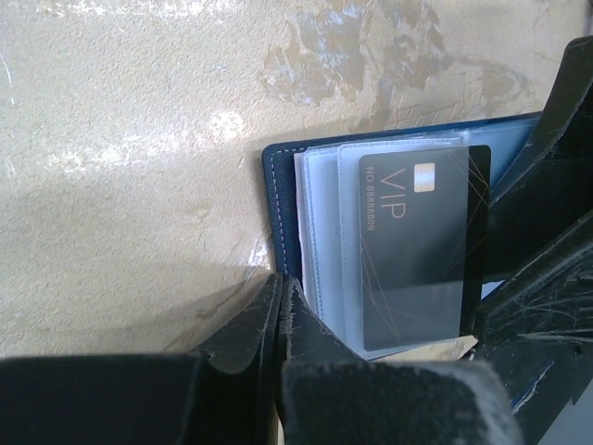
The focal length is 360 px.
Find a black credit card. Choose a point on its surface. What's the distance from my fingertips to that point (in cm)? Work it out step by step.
Where the fingertips would meet: at (282, 285), depth ≈ 14.8 cm
Black credit card: at (422, 198), depth ≈ 15.1 cm
Forward = object depth - fingertip depth = 15.1 - 14.8 = 0.3 cm
Right of the fingertips ≈ 5.9 cm
Down from the fingertips ≈ -3.6 cm
Straight-line distance = sqrt(forward^2 + right^2 + down^2) = sqrt(0.3^2 + 5.9^2 + (-3.6)^2) = 6.9 cm
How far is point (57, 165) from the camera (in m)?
0.108
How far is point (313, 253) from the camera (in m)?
0.150
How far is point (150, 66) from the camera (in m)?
0.121
